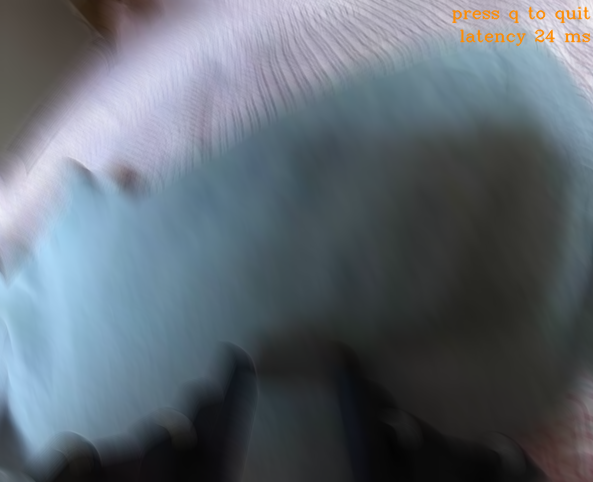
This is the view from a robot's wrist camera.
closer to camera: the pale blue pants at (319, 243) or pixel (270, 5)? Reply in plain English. The pale blue pants at (319, 243) is closest.
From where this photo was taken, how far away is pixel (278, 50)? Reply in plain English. The camera is 0.229m from pixel (278, 50).
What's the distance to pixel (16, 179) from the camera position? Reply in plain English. Somewhere near 0.485m.
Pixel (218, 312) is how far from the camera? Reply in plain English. 0.136m or so.
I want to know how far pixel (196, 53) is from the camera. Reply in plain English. Approximately 0.321m.
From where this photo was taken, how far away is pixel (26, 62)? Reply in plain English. 1.768m, roughly.
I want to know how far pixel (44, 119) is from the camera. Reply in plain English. It's roughly 0.768m from the lens.
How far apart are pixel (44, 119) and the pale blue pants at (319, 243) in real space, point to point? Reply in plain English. Best guess: 1.041m.
